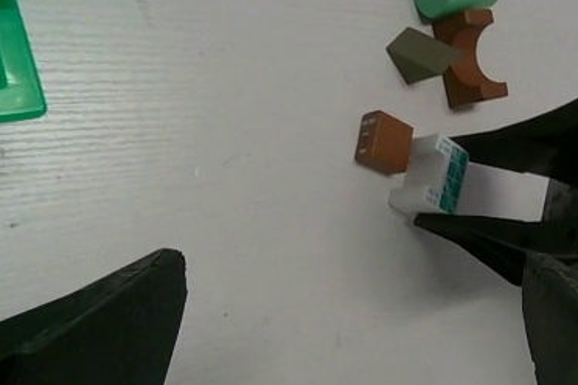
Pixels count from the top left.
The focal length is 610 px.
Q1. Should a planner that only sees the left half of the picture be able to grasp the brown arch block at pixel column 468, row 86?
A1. No.

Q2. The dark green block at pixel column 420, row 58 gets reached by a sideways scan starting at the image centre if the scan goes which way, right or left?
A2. Right.

